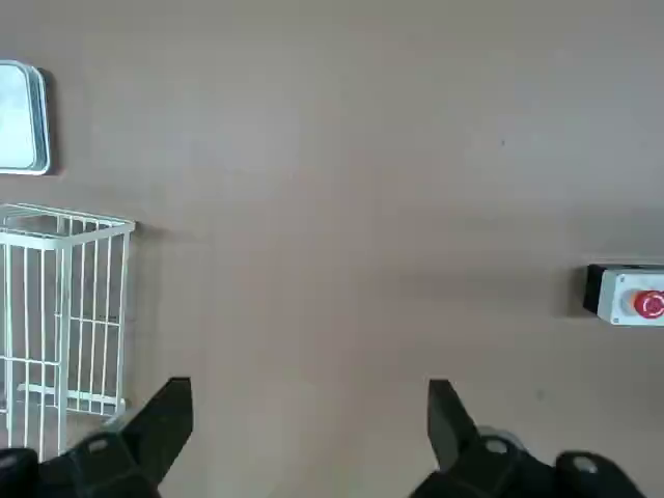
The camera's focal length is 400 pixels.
From where the picture was taken, the surface at (x=354, y=410) is about 64.8cm away.
The camera sees the surface at (x=546, y=184) at a depth of 57.4cm.
The distance between the camera and the surface at (x=281, y=261) comes out to 60.4cm.
The distance between the lens and the surface at (x=19, y=54) is 55.7cm.
Judging by eye, the surface at (x=117, y=255) is 60.4cm from the camera.
From where the picture was taken, the surface at (x=366, y=439) is about 65.7cm away.
Straight-line distance, the surface at (x=19, y=54) to the surface at (x=281, y=261): 46.5cm.
The surface at (x=366, y=267) sits 60.3cm from the camera.
